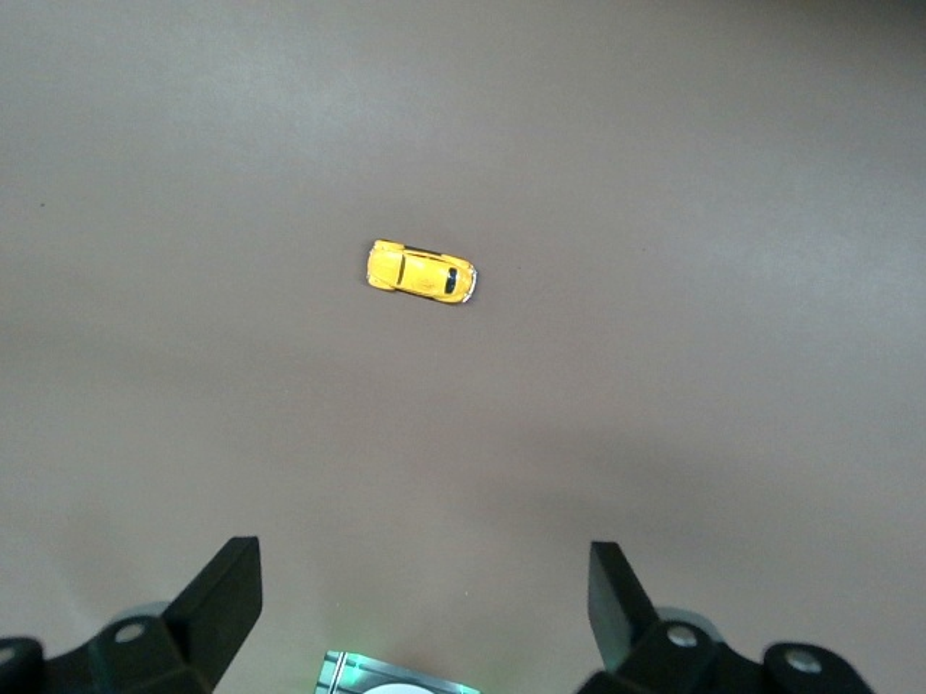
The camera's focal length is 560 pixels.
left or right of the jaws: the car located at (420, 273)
Left.

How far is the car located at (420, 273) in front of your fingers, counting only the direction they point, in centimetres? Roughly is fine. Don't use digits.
Thirty-nine centimetres.

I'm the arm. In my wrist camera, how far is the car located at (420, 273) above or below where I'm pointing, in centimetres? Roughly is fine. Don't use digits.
Up: nine centimetres.

